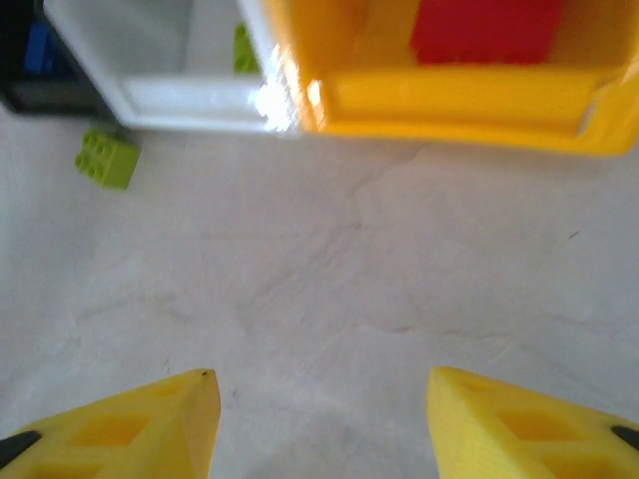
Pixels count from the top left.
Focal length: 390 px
> Compute the norm of the vector from the white bin at (190, 97) to the table at (349, 279).
[A] 0.120 m [B] 0.252 m
[A] 0.120 m
> What's the camera depth reading for pixel (601, 351)?
[A] 0.151 m [B] 0.102 m
[A] 0.151 m
> What's the camera depth reading for the table at (349, 279)?
[A] 0.129 m [B] 0.197 m [C] 0.055 m [D] 0.084 m
[B] 0.197 m
> which one is more distant the shiny orange bin at (449, 100) or the white bin at (190, 97)
[A] the shiny orange bin [B] the white bin
[B] the white bin
> distance the shiny orange bin at (449, 100) and pixel (601, 351)
[A] 0.113 m [B] 0.076 m
[A] 0.113 m
